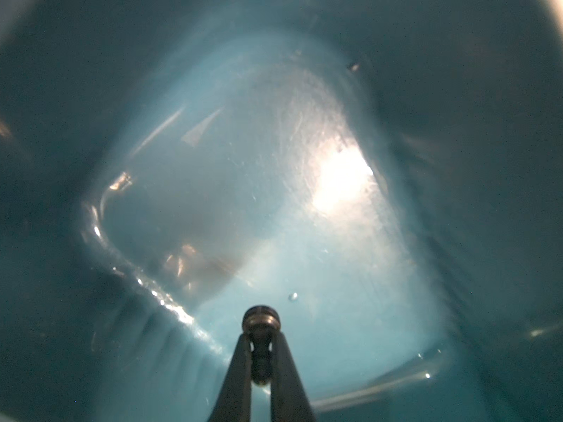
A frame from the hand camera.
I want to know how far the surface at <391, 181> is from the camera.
I'd say 0.103 metres.
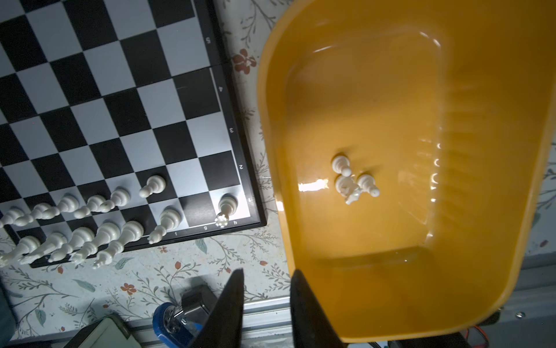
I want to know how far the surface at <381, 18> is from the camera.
I'd say 0.142 metres.
